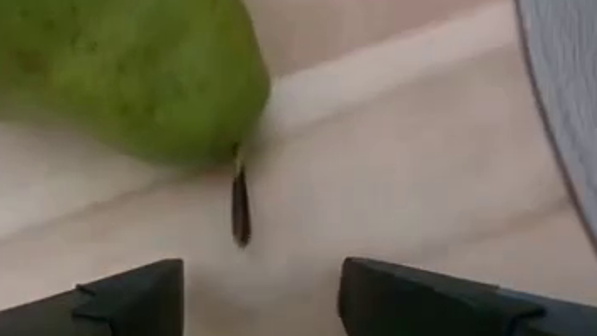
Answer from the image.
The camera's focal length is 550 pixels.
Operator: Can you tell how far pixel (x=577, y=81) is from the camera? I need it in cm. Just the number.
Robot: 14.2
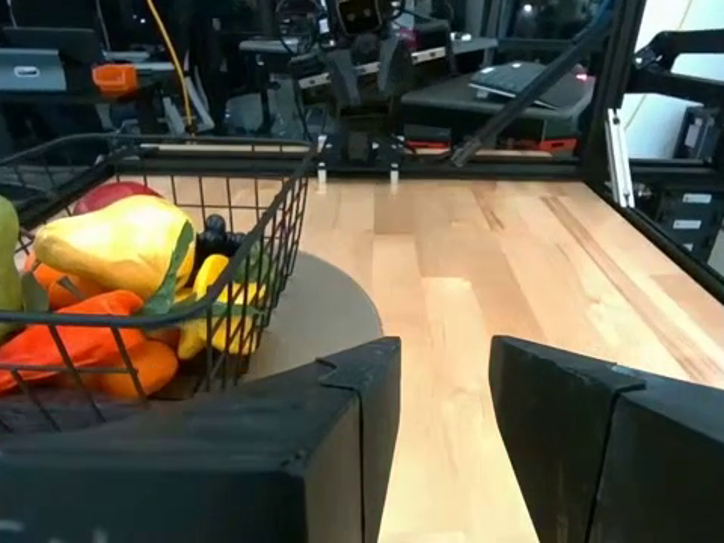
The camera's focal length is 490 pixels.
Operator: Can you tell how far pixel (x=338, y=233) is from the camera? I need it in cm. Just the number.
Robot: 59.0
